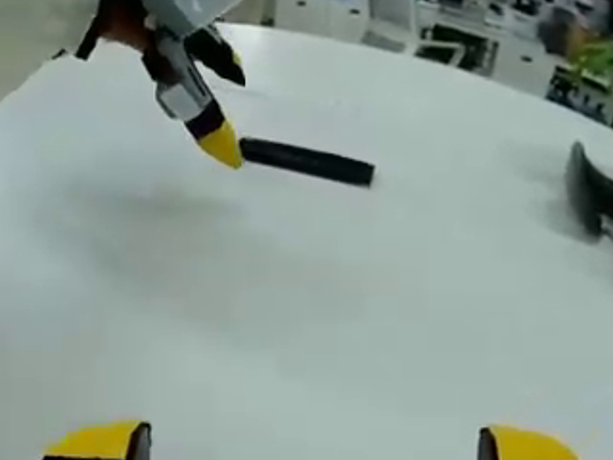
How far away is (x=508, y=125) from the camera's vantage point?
66.5 cm

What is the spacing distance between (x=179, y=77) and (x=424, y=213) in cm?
25.7

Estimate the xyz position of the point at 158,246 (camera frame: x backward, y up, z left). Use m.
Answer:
(-0.307, -0.013, 0.118)

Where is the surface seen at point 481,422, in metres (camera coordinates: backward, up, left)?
(-0.209, -0.117, -0.106)

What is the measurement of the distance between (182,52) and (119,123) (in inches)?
10.28

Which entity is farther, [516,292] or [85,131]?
[85,131]

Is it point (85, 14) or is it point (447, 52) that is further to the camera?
point (447, 52)

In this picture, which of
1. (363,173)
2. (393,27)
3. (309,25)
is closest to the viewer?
(363,173)

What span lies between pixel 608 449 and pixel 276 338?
0.245 meters

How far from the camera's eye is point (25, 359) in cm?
20.4

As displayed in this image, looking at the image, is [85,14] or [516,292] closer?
[85,14]

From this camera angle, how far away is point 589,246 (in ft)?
1.235

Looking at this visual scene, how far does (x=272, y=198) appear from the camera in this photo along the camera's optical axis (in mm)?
378

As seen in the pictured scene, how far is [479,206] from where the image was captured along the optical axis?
0.411 metres

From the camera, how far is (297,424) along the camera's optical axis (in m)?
0.203

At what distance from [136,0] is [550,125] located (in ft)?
2.643

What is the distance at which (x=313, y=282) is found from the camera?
295 millimetres

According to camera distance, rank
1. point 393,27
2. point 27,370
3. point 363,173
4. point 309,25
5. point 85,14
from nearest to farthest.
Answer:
point 27,370, point 85,14, point 363,173, point 393,27, point 309,25

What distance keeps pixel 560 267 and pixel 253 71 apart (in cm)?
61.7

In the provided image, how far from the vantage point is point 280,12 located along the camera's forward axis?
2689 mm

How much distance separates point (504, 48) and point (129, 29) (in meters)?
2.651

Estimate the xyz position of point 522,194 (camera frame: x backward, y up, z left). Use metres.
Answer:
(-0.451, 0.044, -0.268)

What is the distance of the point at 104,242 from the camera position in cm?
30.2
